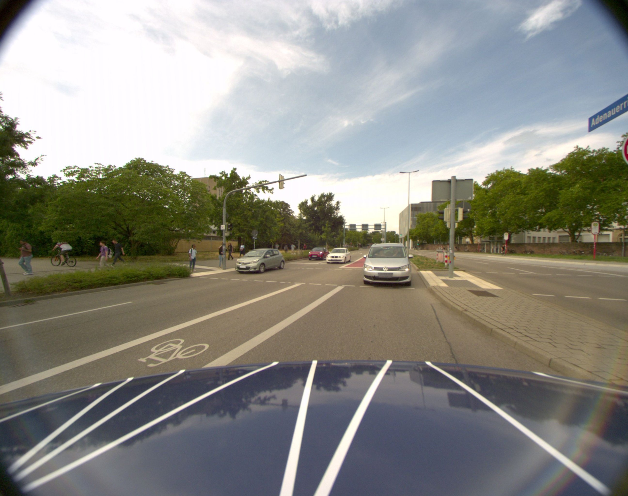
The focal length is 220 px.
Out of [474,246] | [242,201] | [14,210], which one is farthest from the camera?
[474,246]

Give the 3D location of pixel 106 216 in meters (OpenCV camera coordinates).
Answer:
(-12.83, -2.07, 13.54)

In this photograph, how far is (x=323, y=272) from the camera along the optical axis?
46.0ft

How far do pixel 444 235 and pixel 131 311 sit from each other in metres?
81.8

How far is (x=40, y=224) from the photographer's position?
281 inches

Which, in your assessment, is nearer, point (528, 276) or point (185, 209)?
point (528, 276)

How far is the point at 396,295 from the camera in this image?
287 inches

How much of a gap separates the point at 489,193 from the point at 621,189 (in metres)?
18.7

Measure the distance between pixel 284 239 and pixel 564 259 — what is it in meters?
41.5

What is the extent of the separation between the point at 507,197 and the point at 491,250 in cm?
1105

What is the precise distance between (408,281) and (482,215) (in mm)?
48928

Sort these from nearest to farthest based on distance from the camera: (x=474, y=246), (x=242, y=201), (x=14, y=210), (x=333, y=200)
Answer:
(x=14, y=210) < (x=242, y=201) < (x=474, y=246) < (x=333, y=200)

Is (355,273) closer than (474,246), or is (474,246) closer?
(355,273)

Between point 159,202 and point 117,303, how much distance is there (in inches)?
374

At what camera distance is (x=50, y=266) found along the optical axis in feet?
46.6

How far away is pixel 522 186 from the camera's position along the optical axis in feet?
129

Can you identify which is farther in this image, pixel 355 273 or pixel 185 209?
pixel 185 209

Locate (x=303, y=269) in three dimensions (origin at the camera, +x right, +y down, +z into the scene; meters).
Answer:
(-0.85, 1.39, 16.30)

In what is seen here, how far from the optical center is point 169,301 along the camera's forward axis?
7.19m

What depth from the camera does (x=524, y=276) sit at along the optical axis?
10.8m

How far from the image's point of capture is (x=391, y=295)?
7379mm

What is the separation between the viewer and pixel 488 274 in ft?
38.7

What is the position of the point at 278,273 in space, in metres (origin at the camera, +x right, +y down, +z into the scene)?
(-2.36, 1.45, 14.25)
